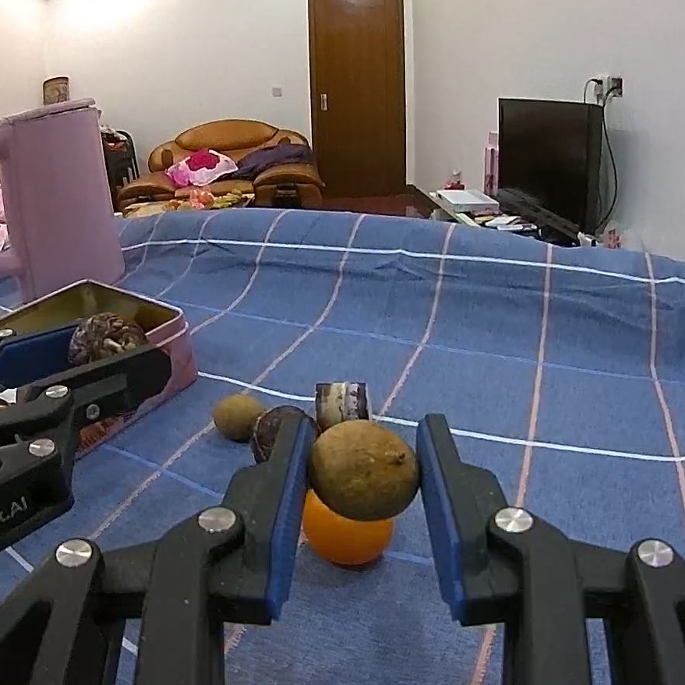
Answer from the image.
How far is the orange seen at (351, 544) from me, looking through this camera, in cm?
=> Roughly 17 cm
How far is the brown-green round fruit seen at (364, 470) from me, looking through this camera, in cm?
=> Roughly 10 cm
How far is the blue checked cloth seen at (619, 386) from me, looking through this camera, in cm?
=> Roughly 29 cm
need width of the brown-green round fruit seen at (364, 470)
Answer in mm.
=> Roughly 26 mm
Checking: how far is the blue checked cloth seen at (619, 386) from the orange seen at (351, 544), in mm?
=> Roughly 223 mm
